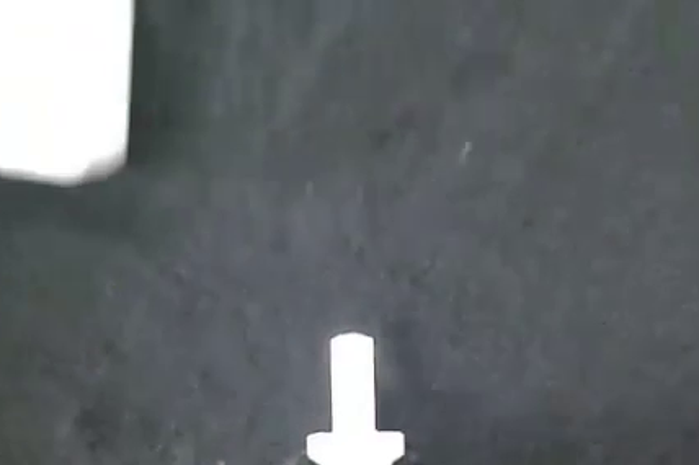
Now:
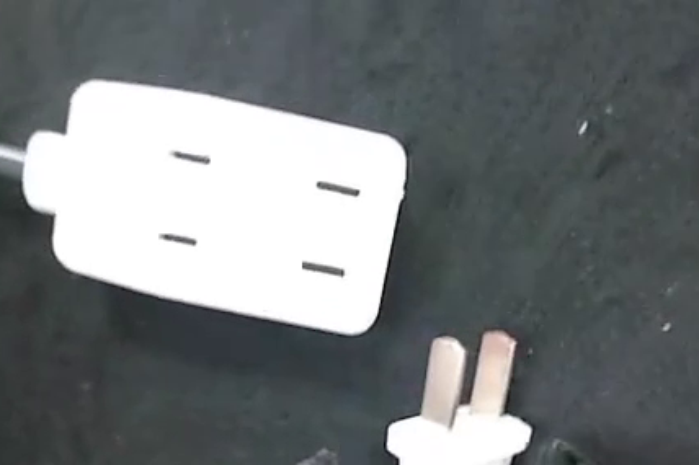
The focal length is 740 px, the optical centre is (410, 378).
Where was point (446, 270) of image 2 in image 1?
[219, 76]
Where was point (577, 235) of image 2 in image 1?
[371, 29]
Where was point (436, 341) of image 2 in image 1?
moved
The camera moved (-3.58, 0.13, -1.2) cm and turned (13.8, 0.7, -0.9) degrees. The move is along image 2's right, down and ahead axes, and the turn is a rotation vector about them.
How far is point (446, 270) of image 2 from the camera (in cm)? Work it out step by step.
Same point in image 1: (219, 76)
Lens distortion: small
Corrected for the turn = (219, 76) rotated by (-13.8, -0.7, 0.9) degrees = (225, 265)
Disparity in x = 225 − 446 = -221 px
Pixels from centre = 225 − 410 = -185 px
Depth = (focal length × move right − pixels from centre × move ahead) / disparity = (740 × (-3.58) − (-185) × (-1.2)) / (-221) = (-2649.2 − 222) / (-221) = -2871.2 / (-221) = 13.0 cm
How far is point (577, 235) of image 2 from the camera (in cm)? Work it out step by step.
Same point in image 1: (371, 29)
Lens distortion: small
Corrected for the turn = (371, 29) rotated by (-13.8, -0.7, 0.9) degrees = (369, 227)
Disparity in x = 369 − 577 = -208 px
Pixels from centre = 369 − 410 = -41 px
Depth = (focal length × move right − pixels from centre × move ahead) / disparity = (740 × (-3.58) − (-41) × (-1.2)) / (-208) = (-2649.2 − 49.2) / (-208) = -2698.4 / (-208) = 13.0 cm
